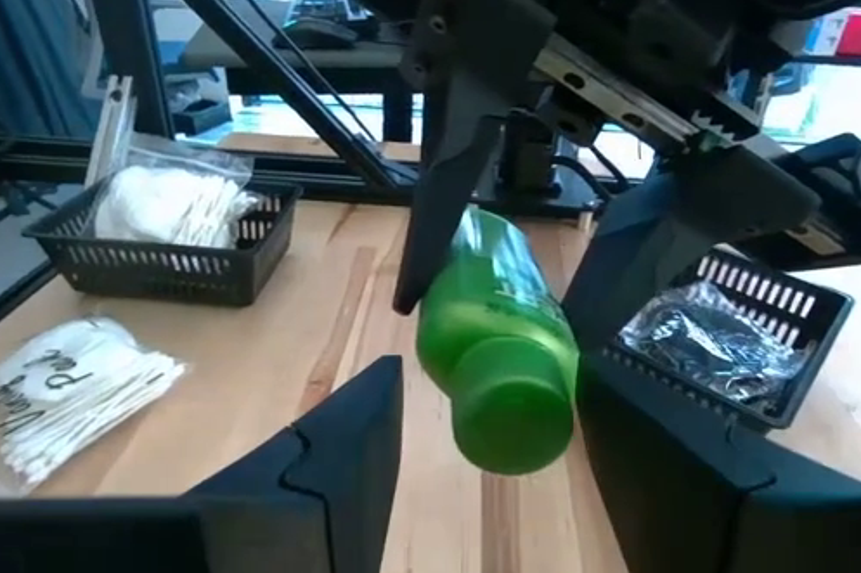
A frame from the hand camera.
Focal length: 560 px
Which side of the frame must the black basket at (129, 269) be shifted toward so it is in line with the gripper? right
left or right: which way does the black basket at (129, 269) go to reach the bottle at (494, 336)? right
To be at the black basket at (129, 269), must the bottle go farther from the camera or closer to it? farther
